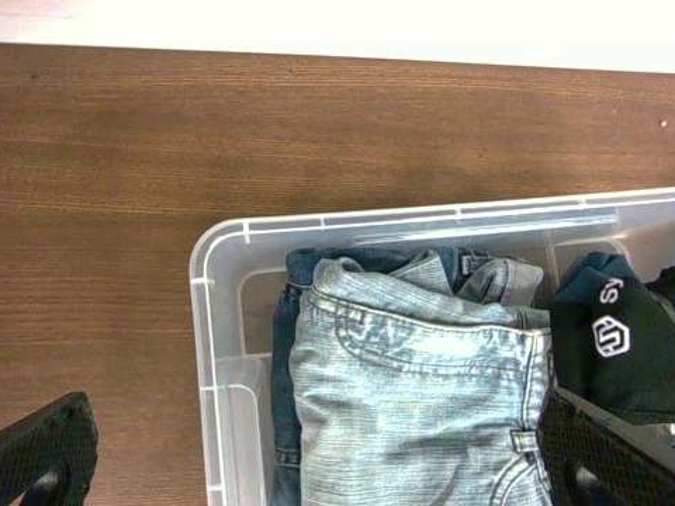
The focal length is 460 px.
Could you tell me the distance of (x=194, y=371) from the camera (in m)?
0.362

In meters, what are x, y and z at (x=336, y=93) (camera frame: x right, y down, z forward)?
(-0.001, -0.144, 0.413)

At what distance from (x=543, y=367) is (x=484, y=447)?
6.3 centimetres

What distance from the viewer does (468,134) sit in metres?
0.427

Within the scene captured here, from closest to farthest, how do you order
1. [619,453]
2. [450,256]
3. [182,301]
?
[619,453] < [450,256] < [182,301]

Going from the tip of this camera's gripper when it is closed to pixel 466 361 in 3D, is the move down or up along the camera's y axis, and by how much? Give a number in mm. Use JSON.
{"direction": "down", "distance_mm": 33}

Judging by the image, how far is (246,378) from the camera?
294 mm

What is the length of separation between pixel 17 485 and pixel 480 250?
339mm

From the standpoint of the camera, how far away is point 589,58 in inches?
17.65

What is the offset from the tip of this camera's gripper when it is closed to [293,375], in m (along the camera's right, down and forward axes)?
(-0.022, 0.040, 0.177)

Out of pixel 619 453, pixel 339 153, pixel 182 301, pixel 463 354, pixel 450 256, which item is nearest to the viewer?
pixel 619 453

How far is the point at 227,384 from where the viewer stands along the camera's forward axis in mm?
262

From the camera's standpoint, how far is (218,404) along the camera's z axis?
0.788ft

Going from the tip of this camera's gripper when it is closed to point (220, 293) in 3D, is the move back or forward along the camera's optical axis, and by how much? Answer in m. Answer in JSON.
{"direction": "forward", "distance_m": 0.175}

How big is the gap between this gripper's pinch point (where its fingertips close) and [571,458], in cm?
4.9

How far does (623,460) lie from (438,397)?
0.730 feet

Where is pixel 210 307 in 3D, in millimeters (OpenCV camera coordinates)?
(-68, 29, 239)

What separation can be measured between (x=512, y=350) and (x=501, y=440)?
59 millimetres

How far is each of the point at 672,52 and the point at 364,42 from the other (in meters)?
0.306

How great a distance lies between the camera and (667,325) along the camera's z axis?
0.280 metres

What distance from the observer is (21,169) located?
36.3 centimetres

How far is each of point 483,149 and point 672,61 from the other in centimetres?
21.8

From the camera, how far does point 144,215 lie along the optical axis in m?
0.373

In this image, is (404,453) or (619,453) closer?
(619,453)

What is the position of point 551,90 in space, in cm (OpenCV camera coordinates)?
(20.6, -15.7, 44.6)

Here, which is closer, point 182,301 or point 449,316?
point 449,316

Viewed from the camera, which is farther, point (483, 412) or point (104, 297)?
point (104, 297)
